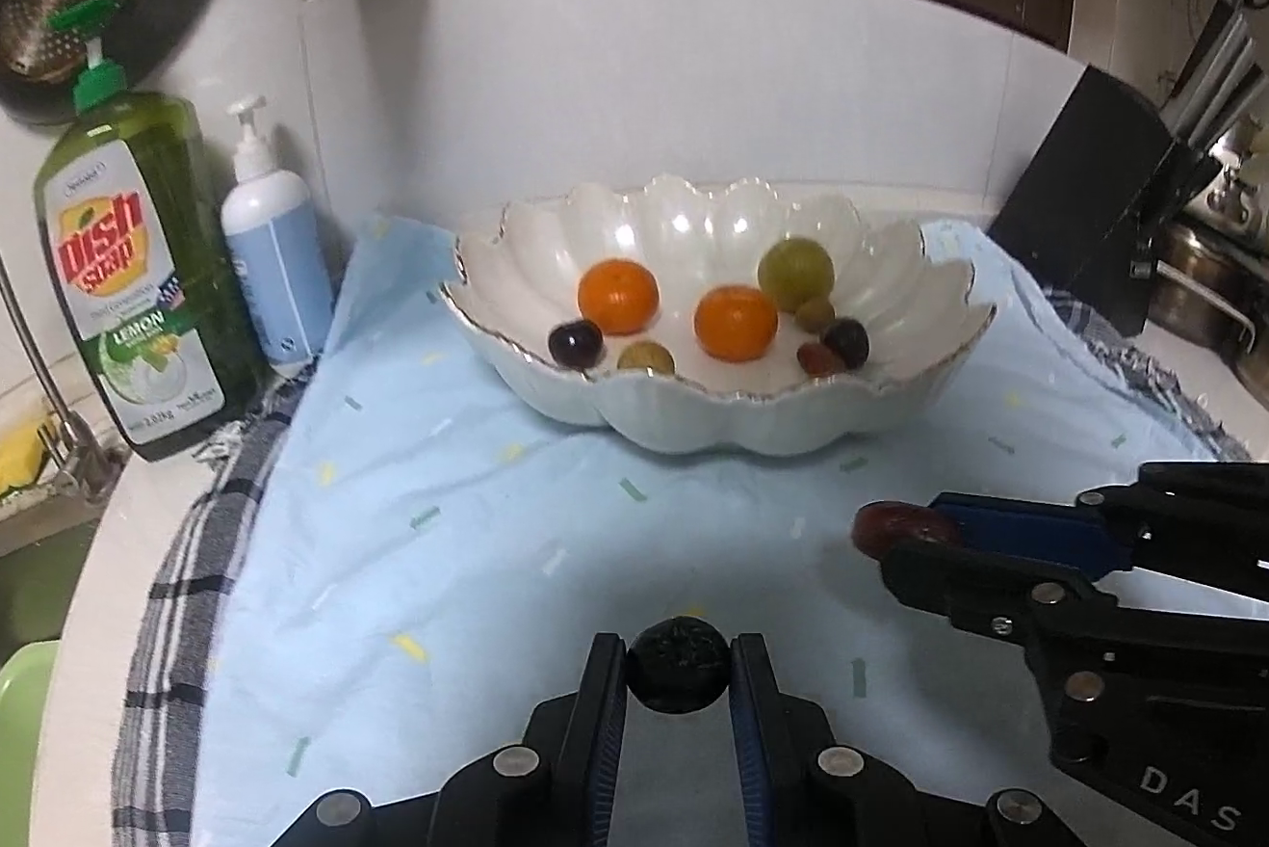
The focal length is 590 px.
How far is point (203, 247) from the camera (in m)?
0.230
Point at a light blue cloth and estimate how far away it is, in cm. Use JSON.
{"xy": [445, 542], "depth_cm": 22.4}
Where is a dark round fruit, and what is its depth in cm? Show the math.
Location: (681, 660)
Endpoints: (678, 617), (678, 713)
Span in pixels = 713 - 617 = 96 px
Physical span: about 2.0 cm
Depth = focal length * physical span / span in pixels = 590 * 2.0 / 96 = 12.3 cm
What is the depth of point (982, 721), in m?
0.175
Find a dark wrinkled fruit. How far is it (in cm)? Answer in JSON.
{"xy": [884, 525], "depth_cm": 14.9}
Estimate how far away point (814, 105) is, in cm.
38.7
